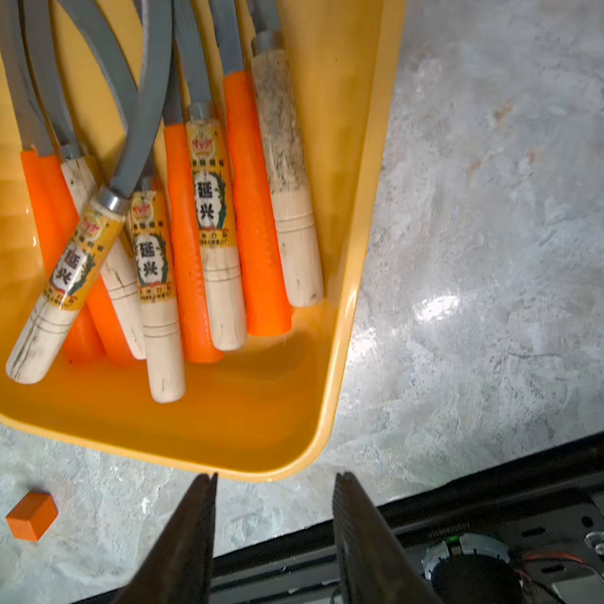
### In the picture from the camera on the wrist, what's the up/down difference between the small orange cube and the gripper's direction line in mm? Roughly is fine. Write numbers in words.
Two hundred forty-nine millimetres down

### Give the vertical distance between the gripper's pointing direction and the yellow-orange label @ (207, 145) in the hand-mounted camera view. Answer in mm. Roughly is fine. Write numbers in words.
Seventy-five millimetres up

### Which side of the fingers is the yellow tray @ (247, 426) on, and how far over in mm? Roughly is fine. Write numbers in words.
Fifteen millimetres left

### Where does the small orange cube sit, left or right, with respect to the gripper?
Left

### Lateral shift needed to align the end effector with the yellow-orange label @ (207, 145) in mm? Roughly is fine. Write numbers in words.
Thirty-five millimetres left

